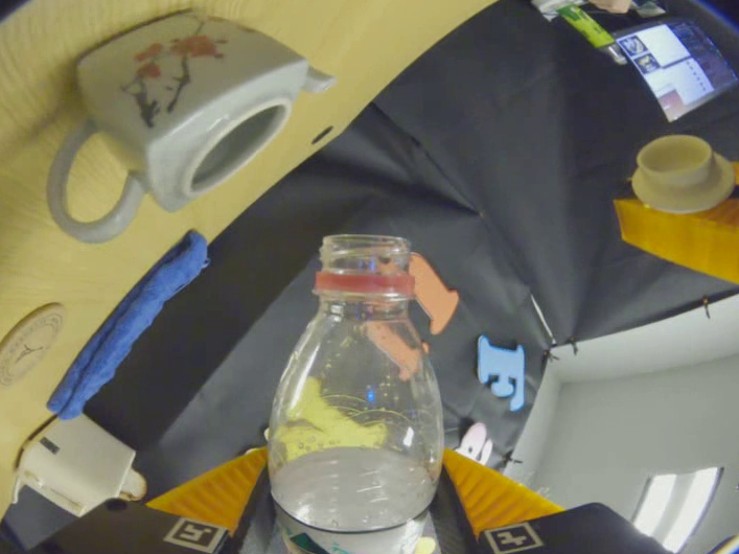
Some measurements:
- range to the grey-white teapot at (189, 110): 2.7 inches
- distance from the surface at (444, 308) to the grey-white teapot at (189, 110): 41.3 inches
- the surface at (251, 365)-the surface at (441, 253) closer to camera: the surface at (251, 365)
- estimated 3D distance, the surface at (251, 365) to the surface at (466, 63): 38.8 inches
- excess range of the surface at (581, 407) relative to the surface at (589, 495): 24.3 inches
